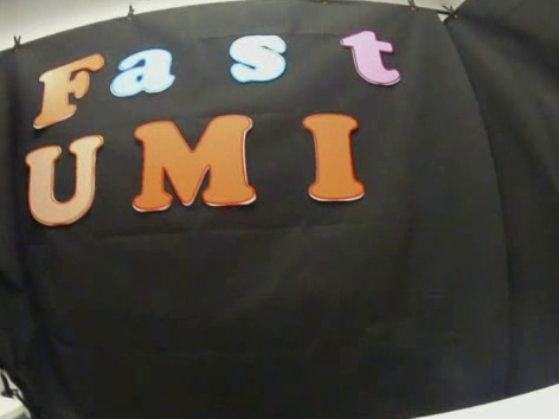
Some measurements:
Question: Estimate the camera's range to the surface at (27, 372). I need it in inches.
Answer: 46.6 in

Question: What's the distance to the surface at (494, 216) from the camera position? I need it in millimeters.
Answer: 1120 mm

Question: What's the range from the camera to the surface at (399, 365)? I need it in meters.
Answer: 1.066 m

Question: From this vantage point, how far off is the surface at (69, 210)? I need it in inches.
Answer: 47.4 in

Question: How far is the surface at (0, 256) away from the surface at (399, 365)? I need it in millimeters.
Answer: 1487 mm

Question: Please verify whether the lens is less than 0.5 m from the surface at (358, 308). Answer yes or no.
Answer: No

